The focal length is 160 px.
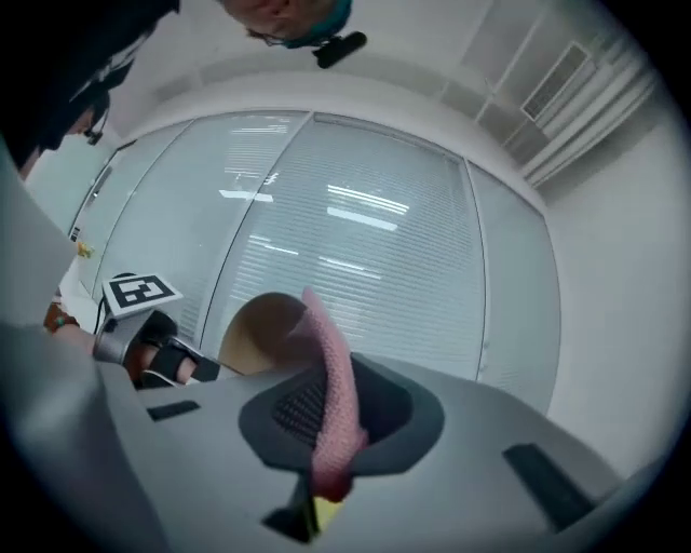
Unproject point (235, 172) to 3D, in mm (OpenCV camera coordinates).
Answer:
(-484, -454, 569)

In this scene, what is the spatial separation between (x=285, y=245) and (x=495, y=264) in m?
0.91

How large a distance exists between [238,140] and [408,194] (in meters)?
0.90

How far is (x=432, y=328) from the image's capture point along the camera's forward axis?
0.53 metres

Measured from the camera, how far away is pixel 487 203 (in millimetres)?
677

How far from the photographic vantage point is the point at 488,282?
22.88 inches

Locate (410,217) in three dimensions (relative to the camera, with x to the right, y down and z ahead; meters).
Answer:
(0.261, -0.230, 0.607)

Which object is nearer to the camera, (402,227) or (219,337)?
(219,337)

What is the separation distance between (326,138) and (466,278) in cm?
89.9

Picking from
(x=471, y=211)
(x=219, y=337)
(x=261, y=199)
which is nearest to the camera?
(x=219, y=337)

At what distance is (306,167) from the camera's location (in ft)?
1.99

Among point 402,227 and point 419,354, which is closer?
point 419,354

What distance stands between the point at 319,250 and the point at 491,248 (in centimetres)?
79.0

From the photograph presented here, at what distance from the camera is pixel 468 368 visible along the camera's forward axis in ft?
1.66

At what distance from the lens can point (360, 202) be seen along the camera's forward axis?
59.6 cm

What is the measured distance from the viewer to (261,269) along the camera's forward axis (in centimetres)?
51.3

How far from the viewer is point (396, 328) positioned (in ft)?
1.72
